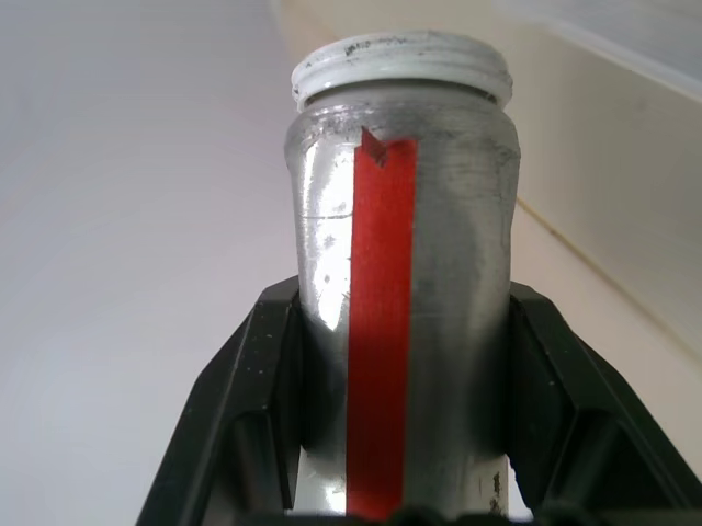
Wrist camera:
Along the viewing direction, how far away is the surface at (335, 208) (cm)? about 6.8 cm
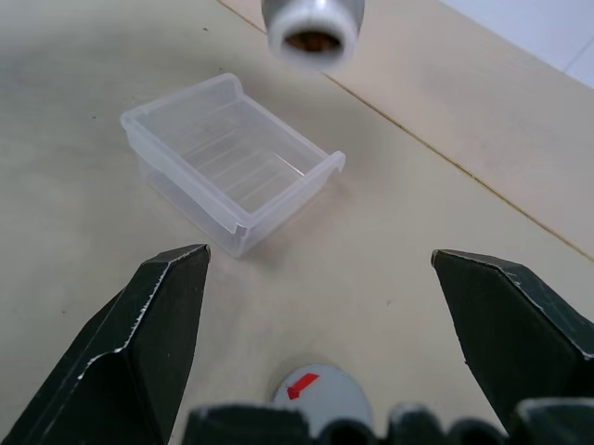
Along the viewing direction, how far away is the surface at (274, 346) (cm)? about 19.2 cm
